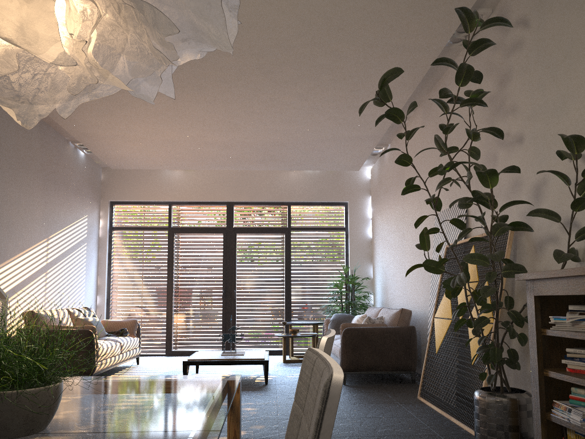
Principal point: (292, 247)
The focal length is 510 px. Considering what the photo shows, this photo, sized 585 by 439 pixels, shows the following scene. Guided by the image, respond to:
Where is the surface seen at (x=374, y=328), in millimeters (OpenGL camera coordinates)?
(1001, -989, -6178)

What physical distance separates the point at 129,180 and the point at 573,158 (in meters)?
8.14

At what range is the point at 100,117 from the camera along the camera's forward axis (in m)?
6.65

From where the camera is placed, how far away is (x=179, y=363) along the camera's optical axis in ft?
27.0

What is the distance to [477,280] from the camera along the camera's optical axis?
439 cm

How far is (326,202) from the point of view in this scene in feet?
32.1

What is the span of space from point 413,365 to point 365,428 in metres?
2.33

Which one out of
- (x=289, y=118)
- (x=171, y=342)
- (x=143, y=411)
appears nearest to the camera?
(x=143, y=411)

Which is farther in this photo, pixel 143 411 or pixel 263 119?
pixel 263 119

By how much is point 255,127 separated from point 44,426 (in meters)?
6.26

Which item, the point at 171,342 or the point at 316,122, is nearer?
the point at 316,122

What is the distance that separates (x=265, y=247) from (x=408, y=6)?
6104 mm

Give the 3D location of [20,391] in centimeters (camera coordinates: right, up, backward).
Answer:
(-59, -31, -110)

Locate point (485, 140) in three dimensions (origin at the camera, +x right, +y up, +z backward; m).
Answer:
(1.76, 0.97, -4.61)

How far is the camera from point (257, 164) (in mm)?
9008

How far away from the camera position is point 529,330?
3.01m

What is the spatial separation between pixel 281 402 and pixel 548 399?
2752 millimetres

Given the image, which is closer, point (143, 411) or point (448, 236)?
point (143, 411)

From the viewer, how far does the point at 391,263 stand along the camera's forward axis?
814cm

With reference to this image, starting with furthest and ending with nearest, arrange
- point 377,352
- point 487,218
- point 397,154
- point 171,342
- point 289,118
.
point 171,342 → point 397,154 → point 289,118 → point 377,352 → point 487,218

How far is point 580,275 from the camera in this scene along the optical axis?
251 centimetres

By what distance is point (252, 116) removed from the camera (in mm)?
6654

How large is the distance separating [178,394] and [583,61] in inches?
124
